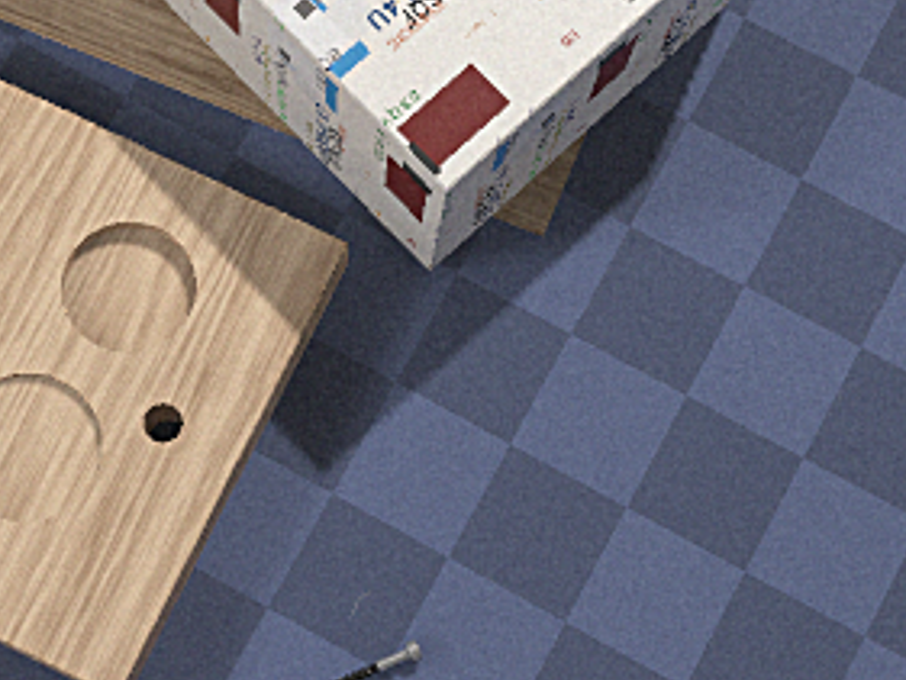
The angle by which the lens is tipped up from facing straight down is 15 degrees.
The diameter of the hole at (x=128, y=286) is 4.5cm.
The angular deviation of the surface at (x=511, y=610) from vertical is 90 degrees.
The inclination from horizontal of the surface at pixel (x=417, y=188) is 90 degrees.
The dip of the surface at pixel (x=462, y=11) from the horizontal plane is 0 degrees.
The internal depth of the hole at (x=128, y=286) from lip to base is 0.7cm.
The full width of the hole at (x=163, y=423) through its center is 1.3cm.
